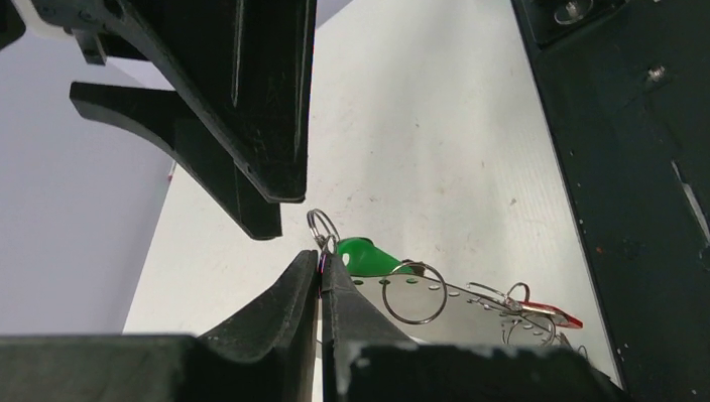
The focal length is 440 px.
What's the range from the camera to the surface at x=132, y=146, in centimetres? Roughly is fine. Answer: 89 centimetres
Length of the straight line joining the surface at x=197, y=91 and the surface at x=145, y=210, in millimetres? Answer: 812 millimetres
